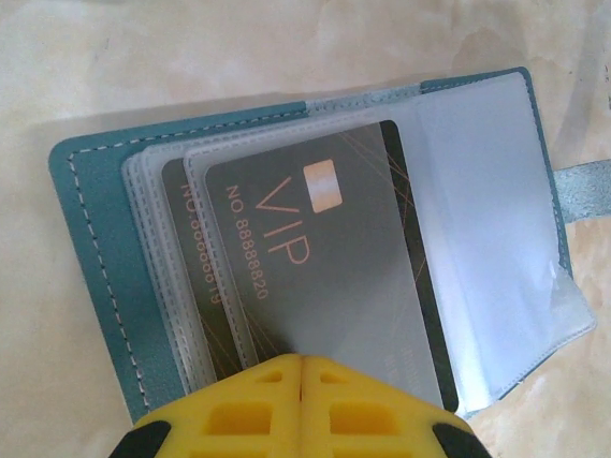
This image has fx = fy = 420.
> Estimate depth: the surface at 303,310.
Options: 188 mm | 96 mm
96 mm
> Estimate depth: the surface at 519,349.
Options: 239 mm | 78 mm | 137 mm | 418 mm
137 mm
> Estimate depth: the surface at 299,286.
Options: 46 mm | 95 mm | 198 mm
95 mm
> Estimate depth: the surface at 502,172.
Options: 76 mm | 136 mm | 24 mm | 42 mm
136 mm
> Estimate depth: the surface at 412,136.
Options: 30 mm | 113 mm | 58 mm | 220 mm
113 mm
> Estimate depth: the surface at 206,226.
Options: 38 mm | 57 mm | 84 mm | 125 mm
84 mm
